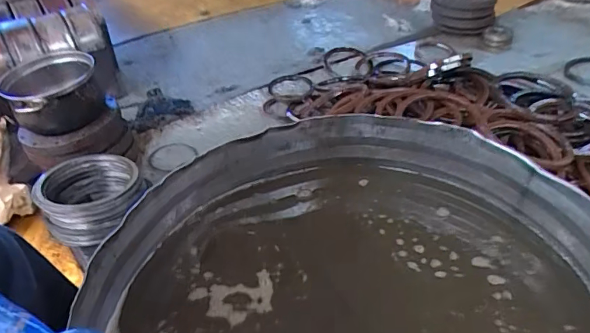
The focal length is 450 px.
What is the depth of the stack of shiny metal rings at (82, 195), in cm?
113.9
